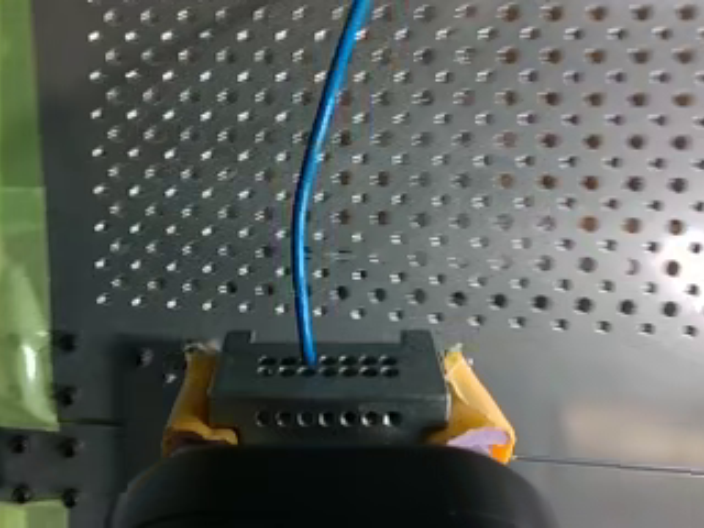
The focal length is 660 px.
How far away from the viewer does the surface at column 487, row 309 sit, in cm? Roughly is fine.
34 cm
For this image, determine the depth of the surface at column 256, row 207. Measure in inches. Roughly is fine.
14 in
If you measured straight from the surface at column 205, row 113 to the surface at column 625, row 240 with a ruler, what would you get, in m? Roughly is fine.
0.22 m
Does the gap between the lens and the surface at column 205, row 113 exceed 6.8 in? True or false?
true
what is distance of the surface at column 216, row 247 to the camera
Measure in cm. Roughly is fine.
35 cm
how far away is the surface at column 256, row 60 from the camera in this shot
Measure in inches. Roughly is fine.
13 in
